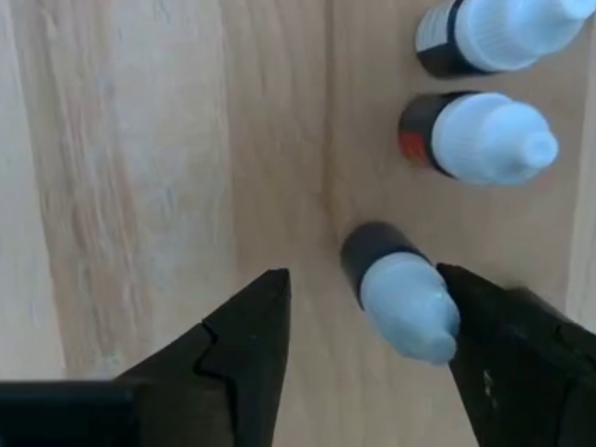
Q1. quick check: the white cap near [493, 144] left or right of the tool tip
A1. Right

